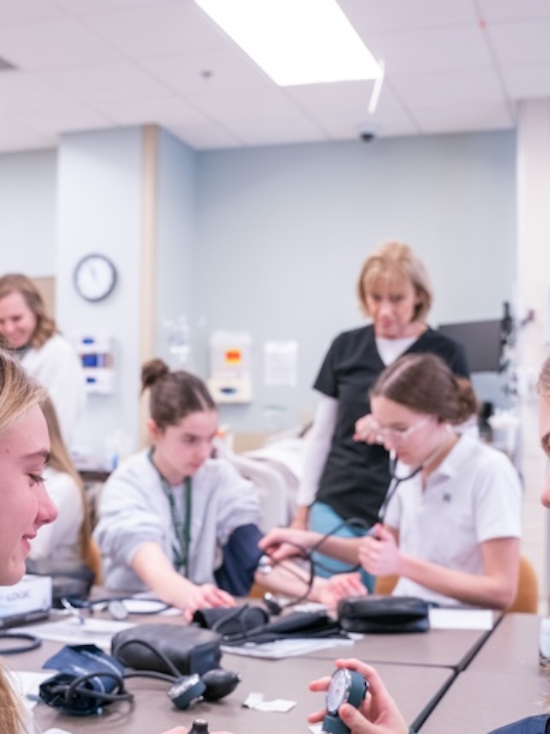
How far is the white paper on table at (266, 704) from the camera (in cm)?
142.9
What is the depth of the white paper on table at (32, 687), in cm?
149.7
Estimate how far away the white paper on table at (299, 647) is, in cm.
179.3
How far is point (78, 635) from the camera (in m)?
1.888
